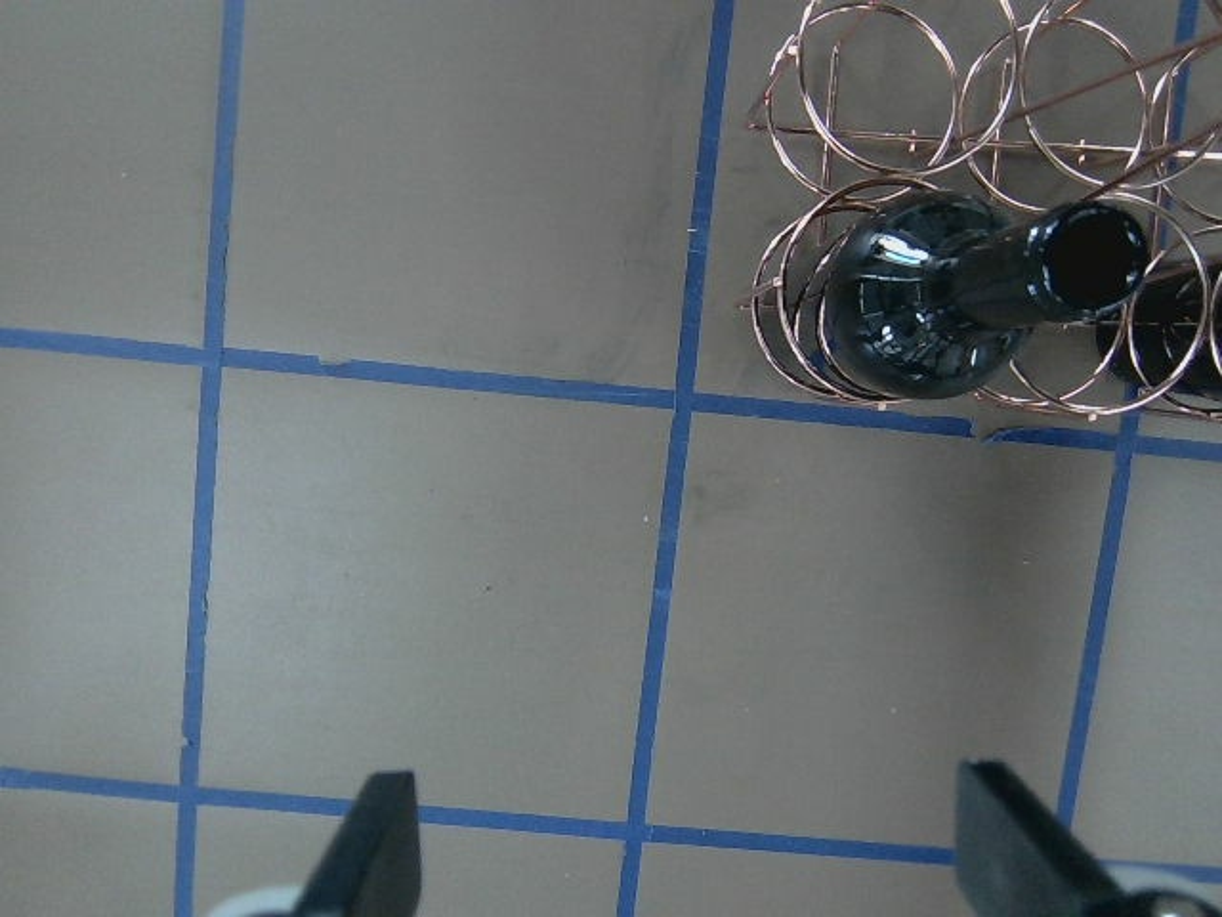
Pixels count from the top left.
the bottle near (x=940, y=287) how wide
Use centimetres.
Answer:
5.9
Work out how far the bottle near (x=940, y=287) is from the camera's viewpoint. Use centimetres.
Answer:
27.1
